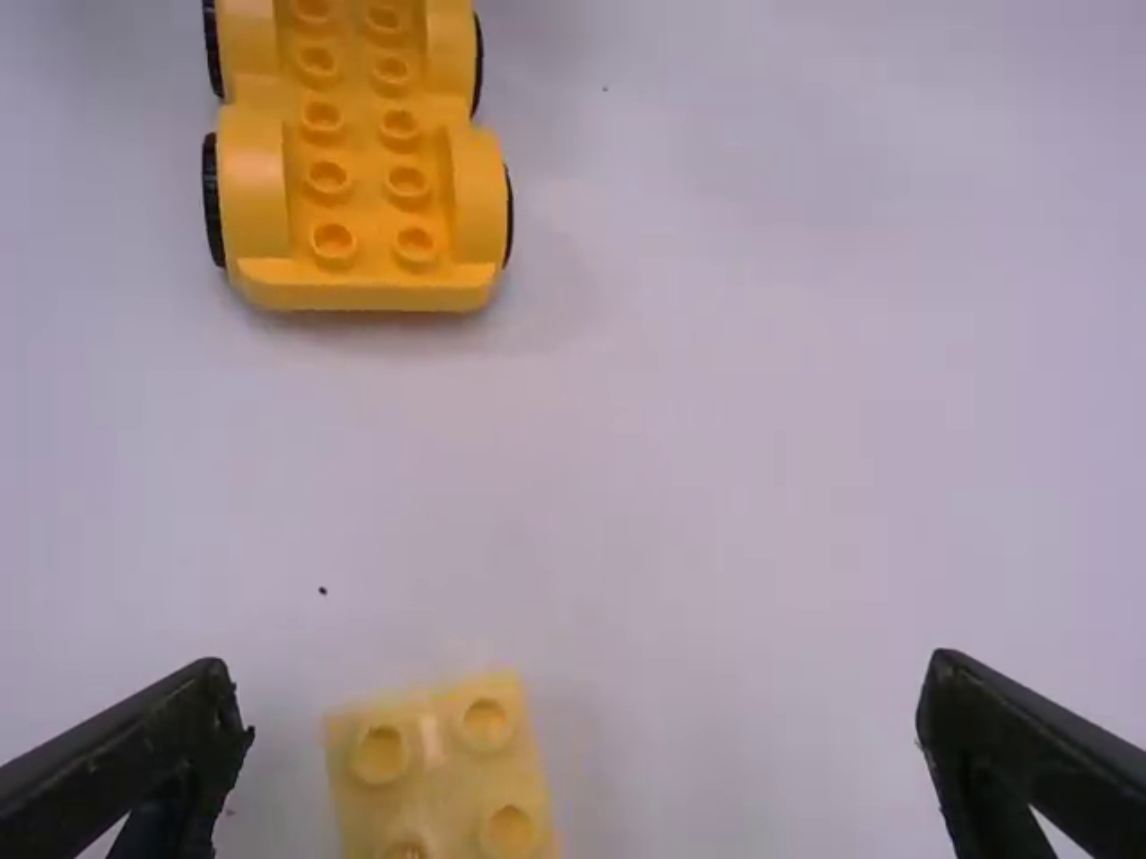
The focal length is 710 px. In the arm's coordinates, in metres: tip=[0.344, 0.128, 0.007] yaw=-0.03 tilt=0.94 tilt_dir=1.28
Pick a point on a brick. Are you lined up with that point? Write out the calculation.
Brick: pixel (444, 772)
Spot straight below the gripper: (529, 710)
Error right in the picture ≈ -0.013 m
Error up in the picture ≈ -0.009 m
Picture right, in the arm's axes = (cos(yaw), sin(yaw)) = (cos(-0.03), sin(-0.03)) = (1.000, -0.030)
Picture up, in the arm's axes = (-sin(yaw), cos(yaw)) = (0.030, 1.000)
Move = error right × picture right + error up × picture up = -0.013 × (1.000, -0.030) + (-0.009) × (0.030, 1.000) = (-0.013, -0.009) m
New position = tip + move = (0.344, 0.128) + (-0.013, -0.009) = (0.331, 0.119) m
Length of the move = √((-0.013)² + (-0.009)²) = 0.016 m
Lined up (within 0.02 m)? 0.016 < 0.02, so yes
